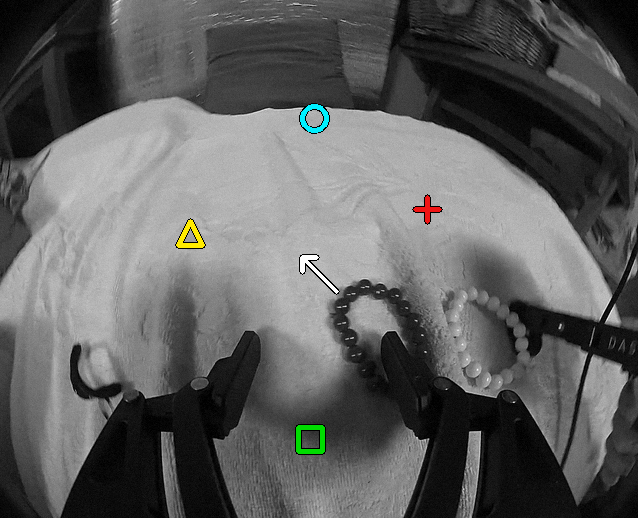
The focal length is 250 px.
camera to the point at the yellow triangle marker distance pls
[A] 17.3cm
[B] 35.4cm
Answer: A
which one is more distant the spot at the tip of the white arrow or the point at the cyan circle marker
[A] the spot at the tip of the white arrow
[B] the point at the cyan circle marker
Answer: B
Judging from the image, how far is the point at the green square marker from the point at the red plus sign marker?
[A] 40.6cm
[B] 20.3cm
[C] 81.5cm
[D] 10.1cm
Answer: B
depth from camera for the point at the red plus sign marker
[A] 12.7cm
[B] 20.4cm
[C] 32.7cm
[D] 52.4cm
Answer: B
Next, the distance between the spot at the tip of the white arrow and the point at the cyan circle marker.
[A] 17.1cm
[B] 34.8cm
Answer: B
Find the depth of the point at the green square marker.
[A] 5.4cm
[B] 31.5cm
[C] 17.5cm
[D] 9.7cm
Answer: D
